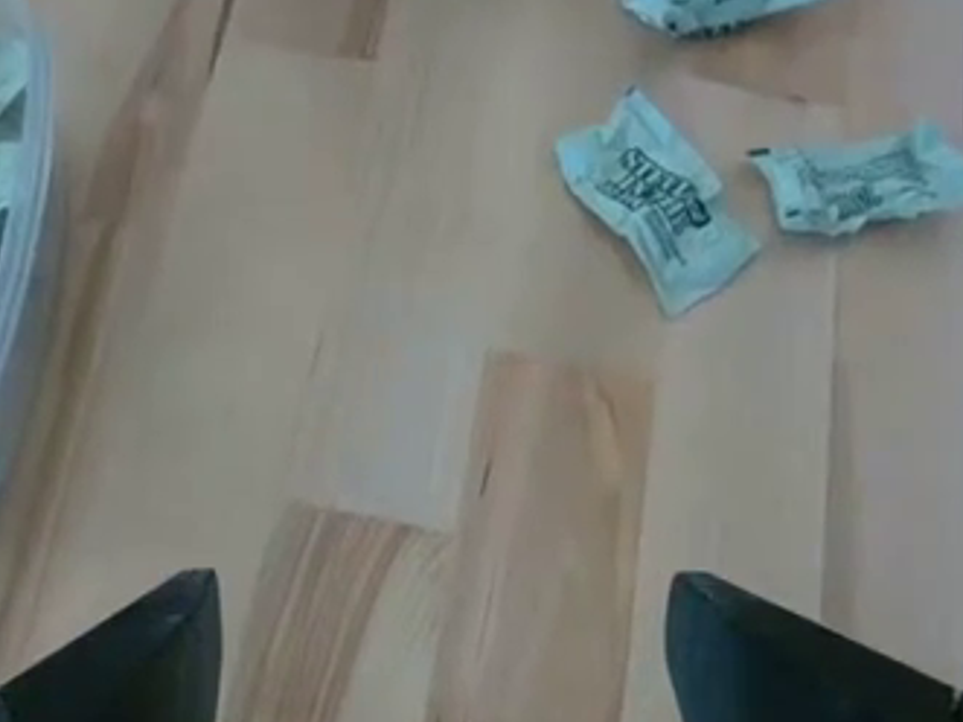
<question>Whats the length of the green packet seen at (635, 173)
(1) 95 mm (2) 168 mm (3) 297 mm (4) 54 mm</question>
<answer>(4) 54 mm</answer>
